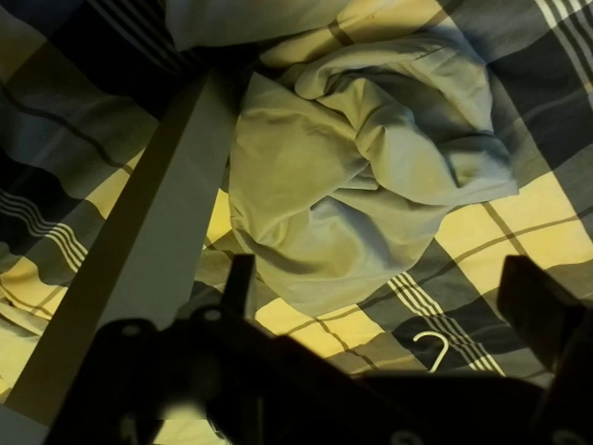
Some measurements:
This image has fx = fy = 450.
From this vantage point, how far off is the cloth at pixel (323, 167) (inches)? 16.8 in
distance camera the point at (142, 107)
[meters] 0.467 m
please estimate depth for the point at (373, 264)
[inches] 19.5 in
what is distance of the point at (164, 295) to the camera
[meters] 0.263 m
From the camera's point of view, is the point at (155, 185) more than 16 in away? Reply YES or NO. NO
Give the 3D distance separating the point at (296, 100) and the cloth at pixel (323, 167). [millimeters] 68 mm
